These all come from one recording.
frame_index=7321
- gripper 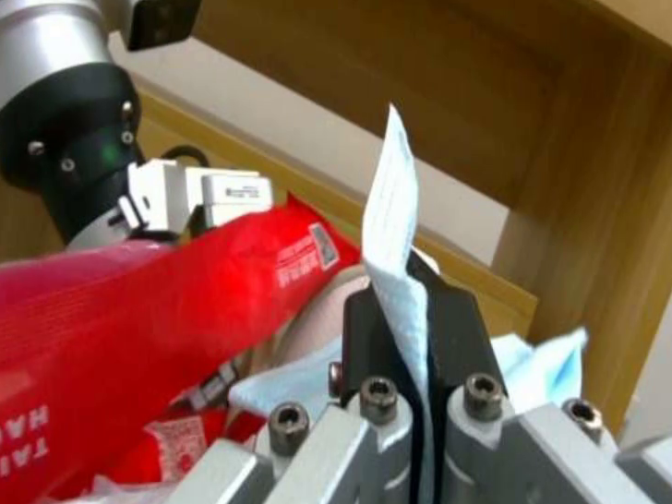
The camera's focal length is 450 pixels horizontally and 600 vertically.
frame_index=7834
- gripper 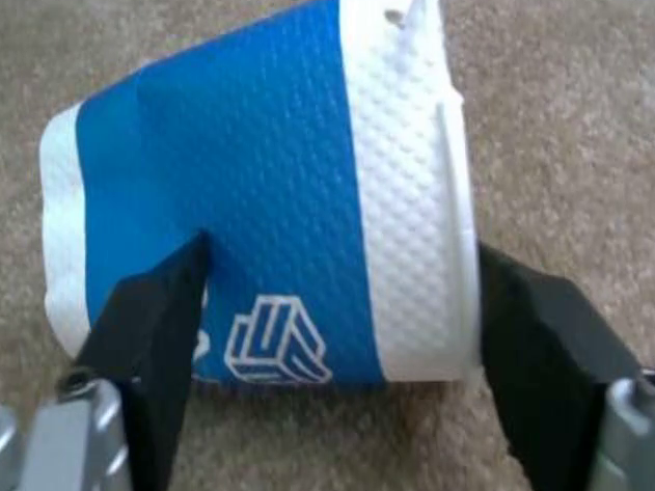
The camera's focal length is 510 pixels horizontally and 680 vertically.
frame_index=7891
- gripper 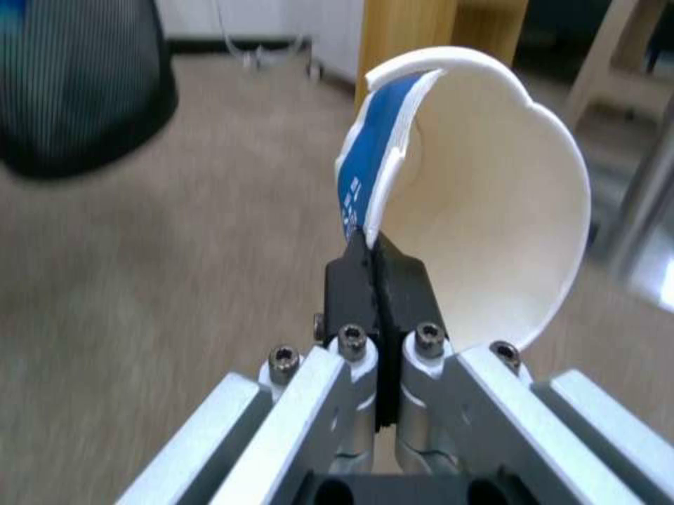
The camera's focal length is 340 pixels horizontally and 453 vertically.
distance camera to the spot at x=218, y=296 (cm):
46.1
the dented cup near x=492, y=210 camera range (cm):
19.5
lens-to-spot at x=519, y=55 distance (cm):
193.8
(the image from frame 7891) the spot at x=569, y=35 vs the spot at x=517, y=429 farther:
spot at x=569, y=35
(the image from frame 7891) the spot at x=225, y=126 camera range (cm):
87.3
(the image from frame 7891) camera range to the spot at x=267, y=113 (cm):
98.1
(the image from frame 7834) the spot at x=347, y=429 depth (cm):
16.6
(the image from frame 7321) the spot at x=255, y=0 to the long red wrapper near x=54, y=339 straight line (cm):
66.1
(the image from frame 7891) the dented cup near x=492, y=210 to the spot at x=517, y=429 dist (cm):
15.0
